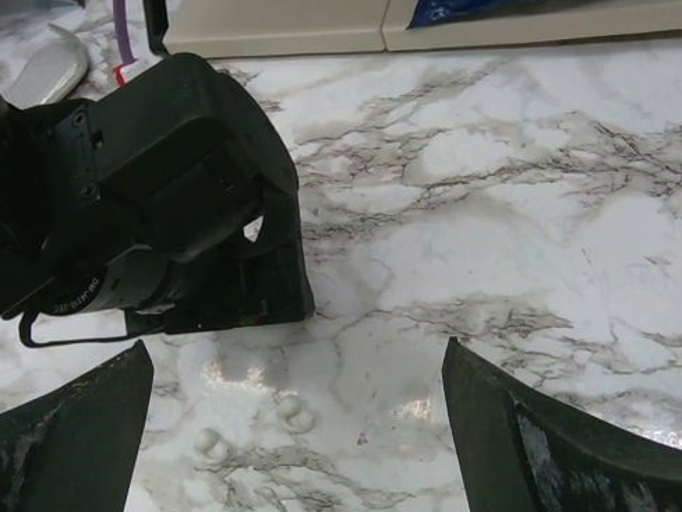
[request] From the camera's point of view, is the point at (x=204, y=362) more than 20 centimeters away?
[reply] yes
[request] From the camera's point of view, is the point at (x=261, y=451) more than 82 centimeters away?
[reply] no
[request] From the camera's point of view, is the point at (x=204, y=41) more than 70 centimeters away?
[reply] no
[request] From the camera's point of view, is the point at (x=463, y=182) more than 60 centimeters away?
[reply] no
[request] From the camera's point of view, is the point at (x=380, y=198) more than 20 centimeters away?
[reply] yes
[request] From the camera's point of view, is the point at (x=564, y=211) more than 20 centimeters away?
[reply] yes
